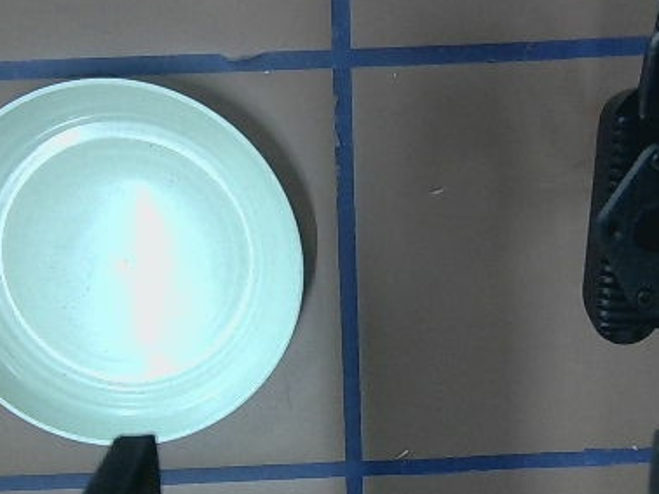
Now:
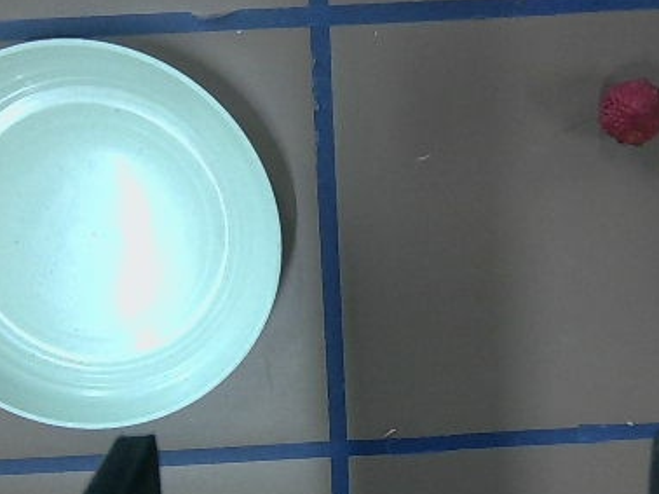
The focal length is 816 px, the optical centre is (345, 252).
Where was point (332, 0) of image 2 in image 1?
[354, 44]
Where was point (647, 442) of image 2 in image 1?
[650, 466]
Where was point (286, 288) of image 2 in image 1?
[306, 316]
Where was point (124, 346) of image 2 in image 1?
[151, 367]
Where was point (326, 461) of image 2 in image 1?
[342, 480]
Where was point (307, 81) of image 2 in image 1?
[329, 119]
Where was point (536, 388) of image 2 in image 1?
[543, 412]
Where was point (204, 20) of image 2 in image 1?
[234, 61]
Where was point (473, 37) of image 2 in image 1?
[486, 79]
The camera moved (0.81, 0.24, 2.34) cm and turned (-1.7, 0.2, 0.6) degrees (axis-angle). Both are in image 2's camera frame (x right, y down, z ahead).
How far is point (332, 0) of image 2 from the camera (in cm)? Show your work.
In image 1: (354, 44)
Lens distortion: small
Corrected for the turn = (354, 44) rotated by (1.7, -0.2, -0.6) degrees = (349, 18)
Disparity in y = 18 − 0 = 18 px
Pixels from centre = 18 − 252 = -234 px
Depth = (focal length × move down − pixels from centre × move ahead) ÷ disparity = (816 × 0.24 − (-234) × 2.34) ÷ 18 = (195.84 − (-547.56)) ÷ 18 = 743.4 ÷ 18 = 41.3 cm
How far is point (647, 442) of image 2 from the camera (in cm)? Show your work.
In image 1: (650, 466)
Lens distortion: small
Corrected for the turn = (650, 466) rotated by (1.7, -0.2, -0.6) degrees = (647, 437)
Disparity in y = 437 − 442 = -5 px, too small to triangulate
Depth ≈ 47.7 cm
